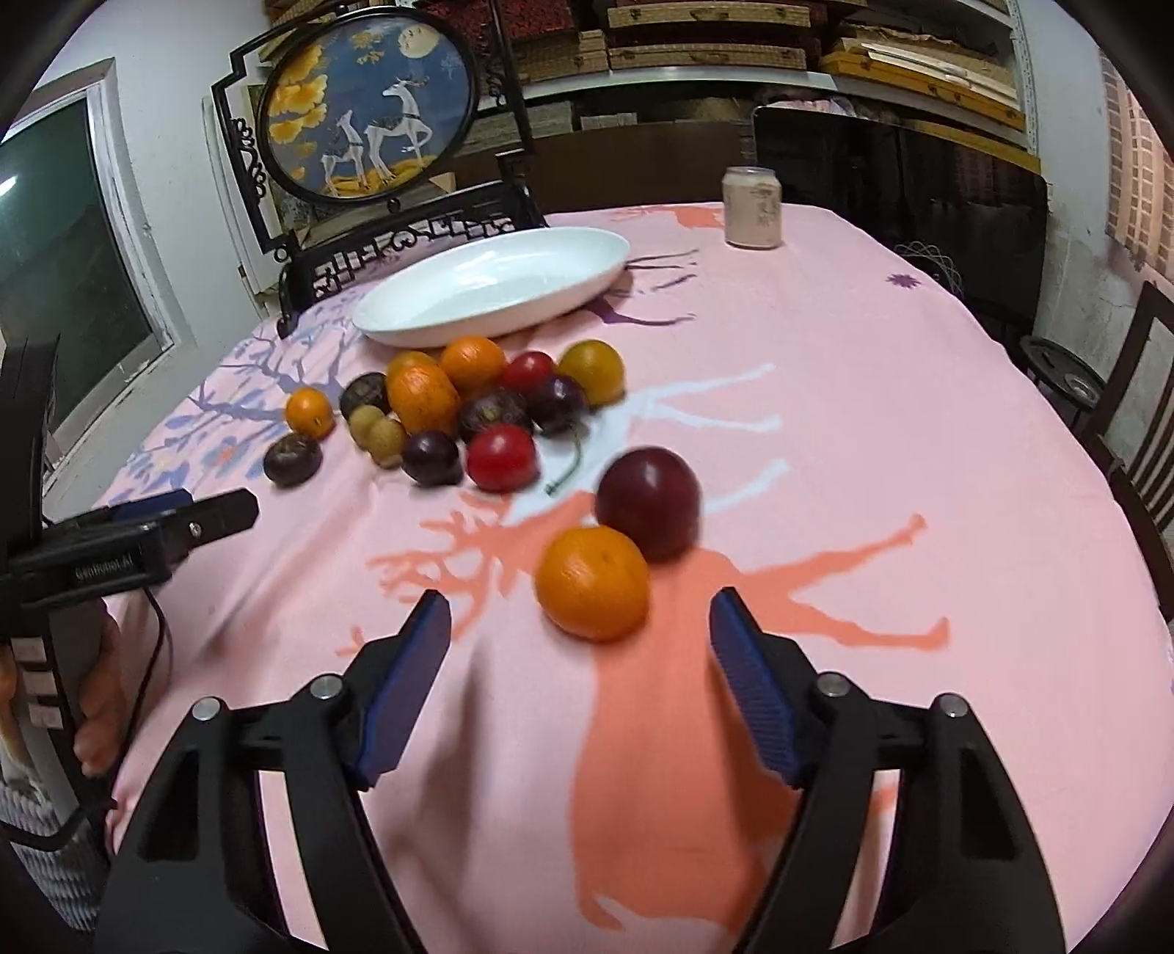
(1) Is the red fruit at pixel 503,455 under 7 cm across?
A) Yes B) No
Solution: A)
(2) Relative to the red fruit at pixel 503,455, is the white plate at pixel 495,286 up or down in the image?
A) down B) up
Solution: B)
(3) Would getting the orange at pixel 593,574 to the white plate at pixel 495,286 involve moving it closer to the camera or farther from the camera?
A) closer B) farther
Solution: B)
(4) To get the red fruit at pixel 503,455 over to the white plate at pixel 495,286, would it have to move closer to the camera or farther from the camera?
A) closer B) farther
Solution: B)
